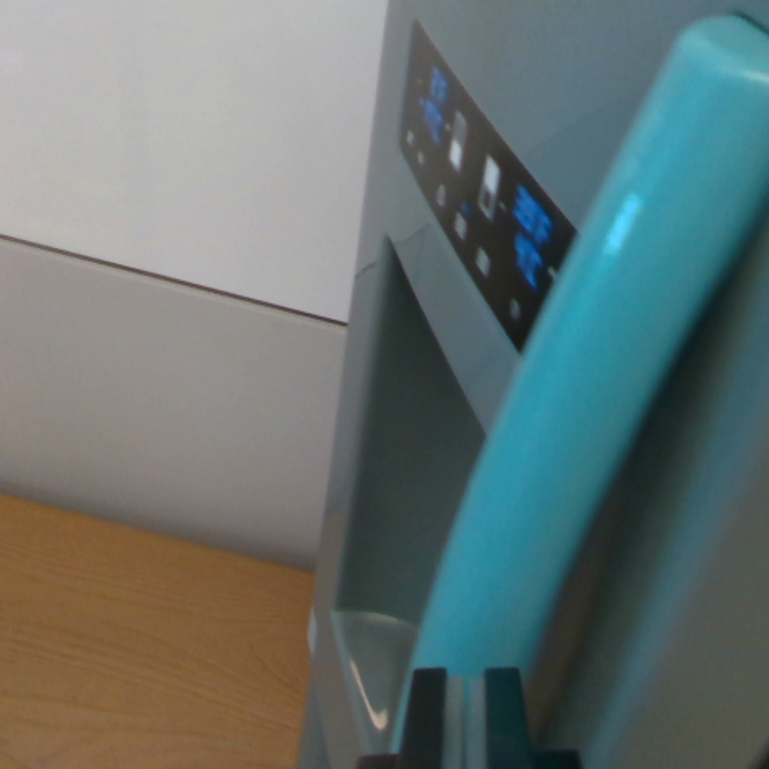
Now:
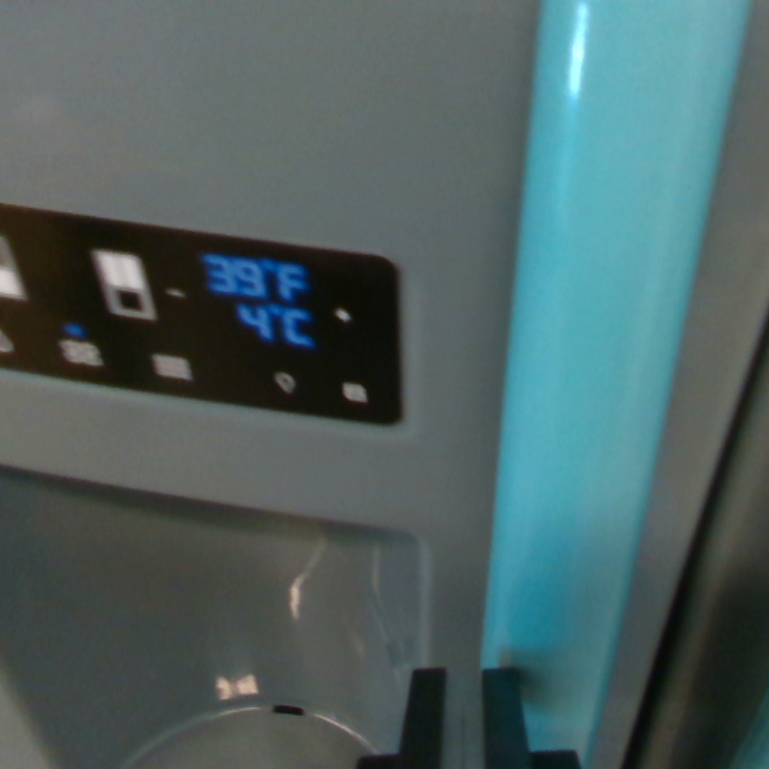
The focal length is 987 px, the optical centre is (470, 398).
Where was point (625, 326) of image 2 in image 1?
out of view
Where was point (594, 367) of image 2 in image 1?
out of view
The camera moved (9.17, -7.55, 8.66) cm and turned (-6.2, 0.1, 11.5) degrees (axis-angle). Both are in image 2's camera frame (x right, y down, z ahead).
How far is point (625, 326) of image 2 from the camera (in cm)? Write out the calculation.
Same point in image 1: out of view, so can't triangulate
Depth ≈ 12.6 cm
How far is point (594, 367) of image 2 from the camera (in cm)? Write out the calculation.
Same point in image 1: out of view, so can't triangulate
Depth ≈ 12.9 cm
